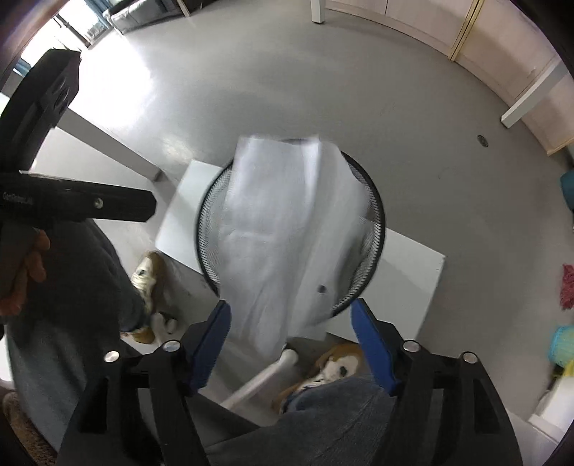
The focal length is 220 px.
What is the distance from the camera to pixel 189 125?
2.141 ft

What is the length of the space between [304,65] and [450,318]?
1006mm

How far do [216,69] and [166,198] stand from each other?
60.6 centimetres

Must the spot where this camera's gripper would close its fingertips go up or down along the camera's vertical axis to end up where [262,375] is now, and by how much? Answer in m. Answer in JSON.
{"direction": "down", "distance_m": 0.293}

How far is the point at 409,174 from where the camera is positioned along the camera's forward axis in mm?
553

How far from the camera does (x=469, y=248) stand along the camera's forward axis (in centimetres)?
51.2

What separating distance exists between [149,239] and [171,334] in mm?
316

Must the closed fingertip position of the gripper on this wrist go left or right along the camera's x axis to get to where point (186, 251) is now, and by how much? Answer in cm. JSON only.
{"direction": "left", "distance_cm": 30.1}

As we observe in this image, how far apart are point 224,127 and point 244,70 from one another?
31.1 cm

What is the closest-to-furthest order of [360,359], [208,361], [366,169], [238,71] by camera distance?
[208,361] → [360,359] → [366,169] → [238,71]

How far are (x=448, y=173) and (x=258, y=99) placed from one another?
26.61 inches

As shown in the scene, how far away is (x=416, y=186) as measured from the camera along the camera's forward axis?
0.548 metres

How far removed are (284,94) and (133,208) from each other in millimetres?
724

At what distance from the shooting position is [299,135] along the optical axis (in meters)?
0.597

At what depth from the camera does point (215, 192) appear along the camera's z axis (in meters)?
0.287

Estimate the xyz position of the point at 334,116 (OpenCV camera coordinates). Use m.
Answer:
(0.141, -0.408, 0.593)

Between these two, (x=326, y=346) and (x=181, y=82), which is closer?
(x=326, y=346)

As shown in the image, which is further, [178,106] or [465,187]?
[178,106]

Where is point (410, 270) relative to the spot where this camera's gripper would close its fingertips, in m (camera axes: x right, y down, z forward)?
(0.318, 0.025, 0.391)

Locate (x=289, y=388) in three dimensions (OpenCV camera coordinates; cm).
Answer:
(0.0, 38.0, 51.0)

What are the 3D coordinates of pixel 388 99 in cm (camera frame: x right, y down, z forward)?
(34.3, -51.1, 58.2)

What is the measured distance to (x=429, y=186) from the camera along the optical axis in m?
0.543

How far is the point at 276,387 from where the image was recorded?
521 millimetres

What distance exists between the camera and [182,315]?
1.927 ft

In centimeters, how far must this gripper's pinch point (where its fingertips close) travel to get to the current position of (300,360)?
48.2

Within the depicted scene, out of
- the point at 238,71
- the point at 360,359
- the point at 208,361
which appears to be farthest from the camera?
the point at 238,71

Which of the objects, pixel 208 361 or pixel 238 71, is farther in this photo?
pixel 238 71
